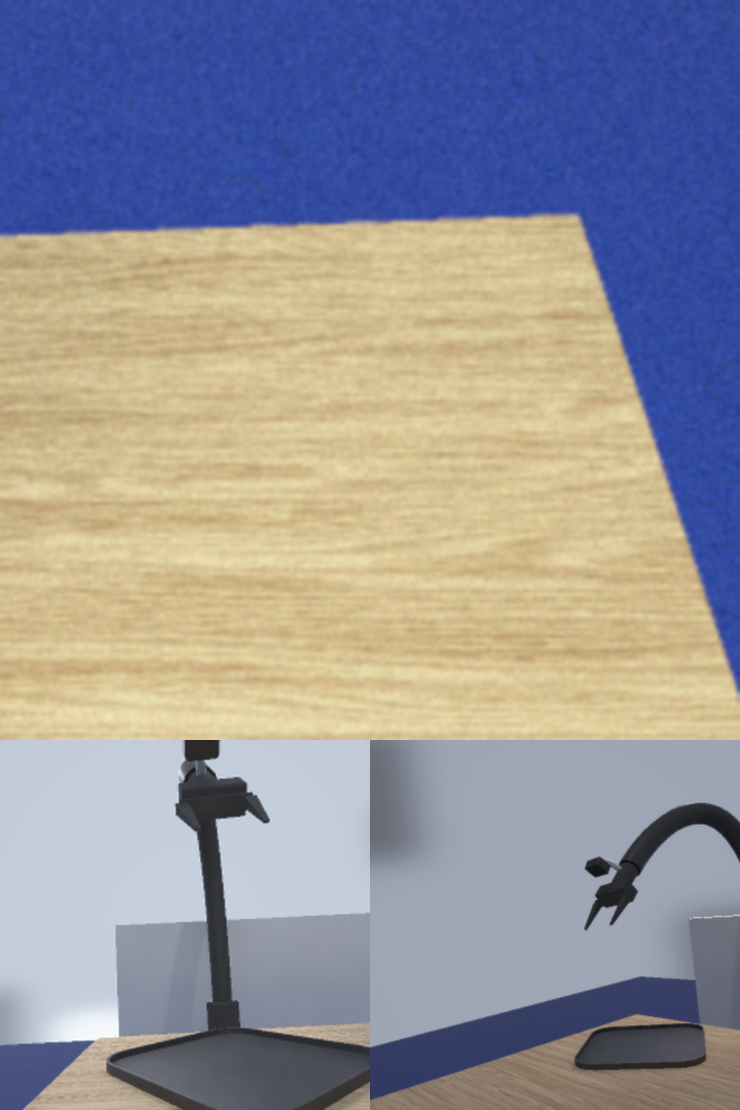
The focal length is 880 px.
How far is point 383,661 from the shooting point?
1.401ft

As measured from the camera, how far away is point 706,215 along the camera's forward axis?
7.012 feet

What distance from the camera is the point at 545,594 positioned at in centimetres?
46.1

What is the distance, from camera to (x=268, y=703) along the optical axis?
0.406 metres
